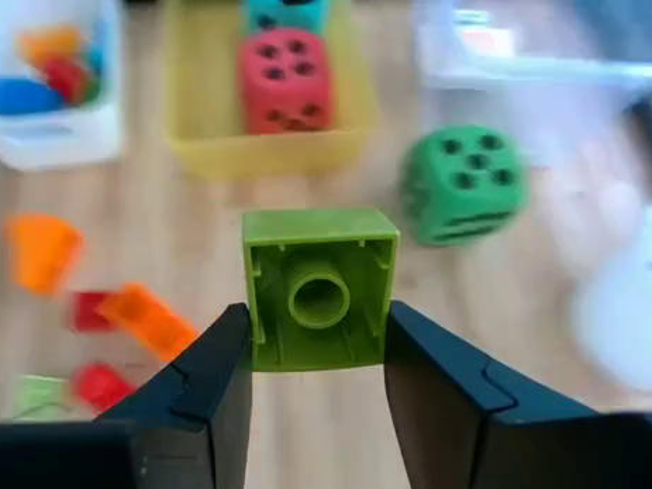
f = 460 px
In the camera image, the green die at pixel (x=465, y=181) is present on which side of the light green block at pixel (x=320, y=289): right or left?
1: right 2: left
1
Drag the green die at pixel (x=465, y=181) horizontally toward the nearest side edge of the frame. Which of its sides is at the front, right or left?
1: right 2: left
1
